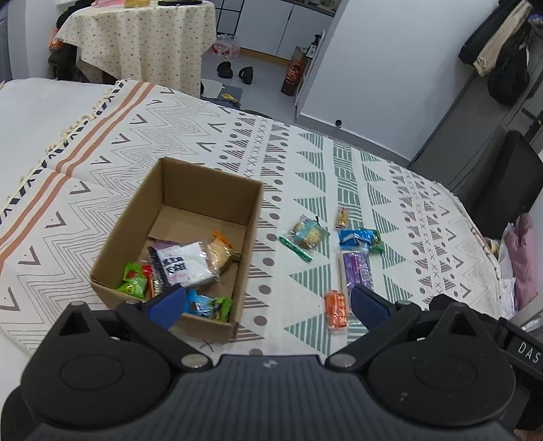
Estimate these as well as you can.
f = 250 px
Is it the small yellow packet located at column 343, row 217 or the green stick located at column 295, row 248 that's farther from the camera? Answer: the small yellow packet
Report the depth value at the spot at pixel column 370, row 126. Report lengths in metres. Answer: 1.524 metres
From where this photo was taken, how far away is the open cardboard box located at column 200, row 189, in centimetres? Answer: 35.7 centimetres
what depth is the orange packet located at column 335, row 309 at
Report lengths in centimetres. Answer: 33.9 centimetres
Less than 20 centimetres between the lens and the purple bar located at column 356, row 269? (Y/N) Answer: N
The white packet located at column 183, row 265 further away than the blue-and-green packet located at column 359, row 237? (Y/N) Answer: N
